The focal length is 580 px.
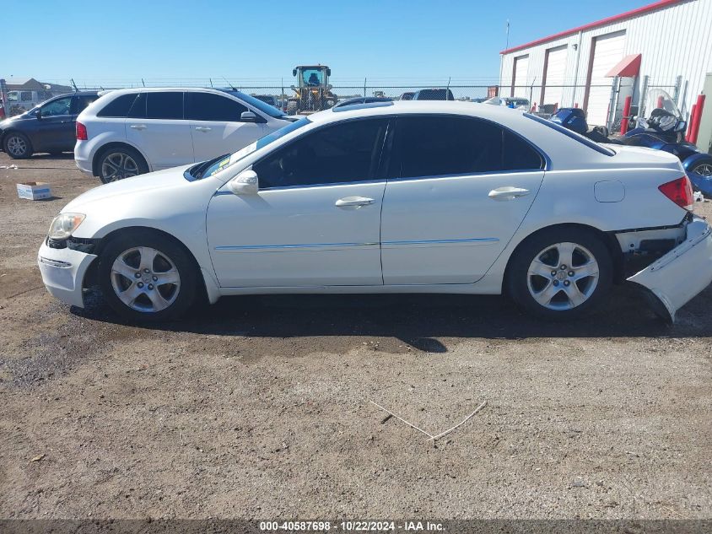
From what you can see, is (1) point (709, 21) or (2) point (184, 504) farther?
(1) point (709, 21)

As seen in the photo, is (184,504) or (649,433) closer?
(184,504)

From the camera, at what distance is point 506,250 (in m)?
4.22

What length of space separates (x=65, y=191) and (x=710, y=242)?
1042cm

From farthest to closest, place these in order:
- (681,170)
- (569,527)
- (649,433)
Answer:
(681,170)
(649,433)
(569,527)

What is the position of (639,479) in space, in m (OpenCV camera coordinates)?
(1.30, 0.98, 2.64)

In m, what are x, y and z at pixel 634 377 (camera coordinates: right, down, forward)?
(1.74, 0.69, 3.59)

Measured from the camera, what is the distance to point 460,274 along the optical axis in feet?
14.1

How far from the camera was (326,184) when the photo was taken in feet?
13.9

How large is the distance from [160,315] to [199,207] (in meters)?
0.91

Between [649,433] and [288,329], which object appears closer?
[649,433]

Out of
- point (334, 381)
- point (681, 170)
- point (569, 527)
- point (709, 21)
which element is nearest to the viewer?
point (569, 527)

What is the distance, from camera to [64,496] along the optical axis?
8.55 ft

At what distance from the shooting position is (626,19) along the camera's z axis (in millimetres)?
27208

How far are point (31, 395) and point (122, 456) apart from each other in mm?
1022

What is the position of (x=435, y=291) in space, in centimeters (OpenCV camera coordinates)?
(61, 19, 440)

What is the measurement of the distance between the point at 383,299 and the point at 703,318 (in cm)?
252

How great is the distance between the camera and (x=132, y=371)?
12.3 feet

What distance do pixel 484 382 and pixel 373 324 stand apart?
3.76 feet

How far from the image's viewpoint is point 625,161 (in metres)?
4.26

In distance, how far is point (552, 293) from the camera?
14.1 ft

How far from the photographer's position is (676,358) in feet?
12.7

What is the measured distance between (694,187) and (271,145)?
26.8 ft
